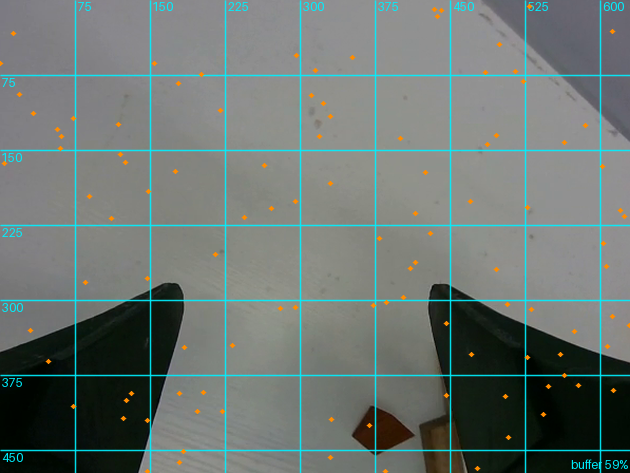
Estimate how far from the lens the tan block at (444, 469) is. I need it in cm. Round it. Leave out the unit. 34
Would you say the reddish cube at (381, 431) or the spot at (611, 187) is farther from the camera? spot at (611, 187)
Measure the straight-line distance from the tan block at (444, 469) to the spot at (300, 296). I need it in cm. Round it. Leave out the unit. 20
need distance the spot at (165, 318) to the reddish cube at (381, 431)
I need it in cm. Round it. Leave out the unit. 25
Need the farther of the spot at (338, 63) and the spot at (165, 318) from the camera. spot at (338, 63)
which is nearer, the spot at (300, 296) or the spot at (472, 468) spot at (472, 468)
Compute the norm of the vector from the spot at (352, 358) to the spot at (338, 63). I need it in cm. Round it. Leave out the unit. 25
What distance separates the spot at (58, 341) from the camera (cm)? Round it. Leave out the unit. 9
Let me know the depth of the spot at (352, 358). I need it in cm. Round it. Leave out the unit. 33
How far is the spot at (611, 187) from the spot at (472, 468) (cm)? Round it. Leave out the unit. 53
